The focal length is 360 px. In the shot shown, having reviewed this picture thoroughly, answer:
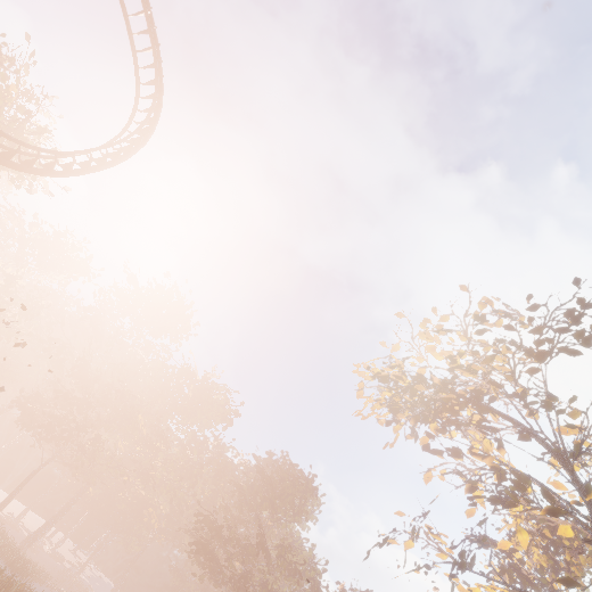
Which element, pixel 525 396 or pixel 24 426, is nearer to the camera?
pixel 525 396

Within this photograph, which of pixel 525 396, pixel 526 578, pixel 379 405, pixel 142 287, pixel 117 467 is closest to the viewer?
pixel 525 396

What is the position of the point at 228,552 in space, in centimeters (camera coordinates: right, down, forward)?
(-772, 2971, 4280)

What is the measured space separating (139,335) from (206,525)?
34536mm

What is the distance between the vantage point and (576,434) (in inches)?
739

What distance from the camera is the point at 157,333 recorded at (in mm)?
67141

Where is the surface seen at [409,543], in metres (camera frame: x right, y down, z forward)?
(6.51, 14.16, 20.70)

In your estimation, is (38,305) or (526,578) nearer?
(526,578)

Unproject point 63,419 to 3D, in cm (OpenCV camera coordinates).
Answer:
(-3229, 1727, 5237)

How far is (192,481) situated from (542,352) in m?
59.0

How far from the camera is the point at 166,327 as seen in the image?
67313mm

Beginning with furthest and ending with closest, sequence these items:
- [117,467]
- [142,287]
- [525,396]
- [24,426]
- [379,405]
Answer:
[142,287]
[117,467]
[24,426]
[379,405]
[525,396]

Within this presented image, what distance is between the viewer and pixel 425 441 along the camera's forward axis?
2496cm

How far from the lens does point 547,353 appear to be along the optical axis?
17.9 metres

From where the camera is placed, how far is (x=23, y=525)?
7539 cm

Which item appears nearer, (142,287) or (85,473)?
(85,473)

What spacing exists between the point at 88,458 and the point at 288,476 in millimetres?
26888

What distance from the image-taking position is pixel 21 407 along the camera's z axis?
49.5 metres

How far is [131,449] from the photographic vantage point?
2545 inches

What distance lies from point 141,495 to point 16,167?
65.2m

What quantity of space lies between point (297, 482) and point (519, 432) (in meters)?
38.8

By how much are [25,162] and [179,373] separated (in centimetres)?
5400

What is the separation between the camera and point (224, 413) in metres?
71.5
